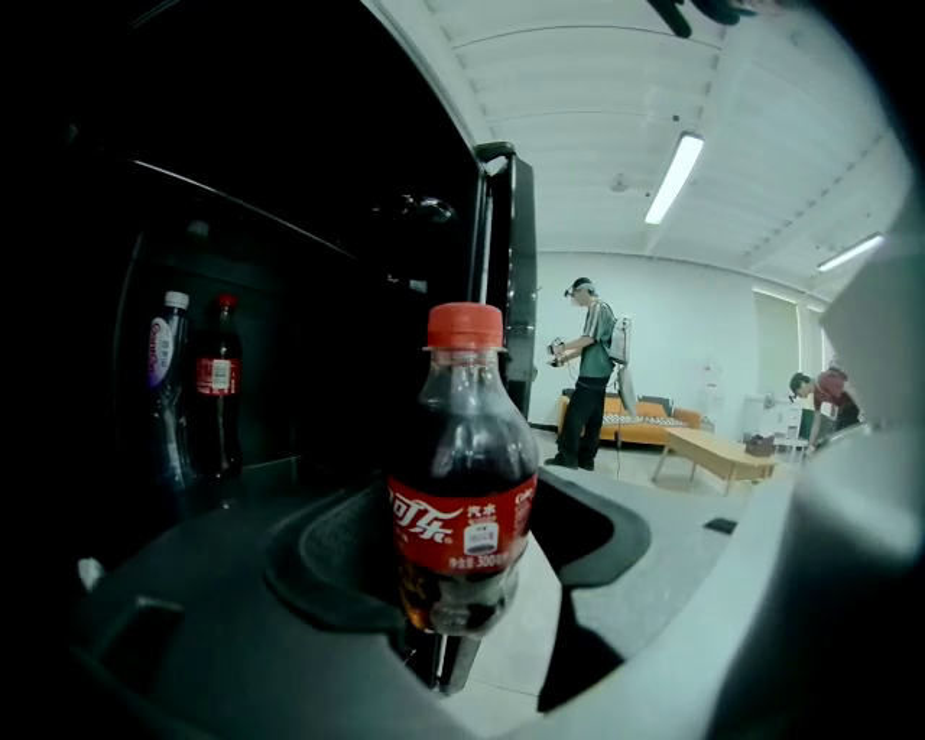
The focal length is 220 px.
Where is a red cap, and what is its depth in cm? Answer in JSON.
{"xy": [457, 324], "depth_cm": 7.7}
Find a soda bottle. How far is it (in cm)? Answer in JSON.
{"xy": [464, 461], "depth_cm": 6.7}
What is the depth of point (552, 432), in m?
2.834
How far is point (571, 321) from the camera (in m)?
2.923
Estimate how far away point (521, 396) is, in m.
0.213
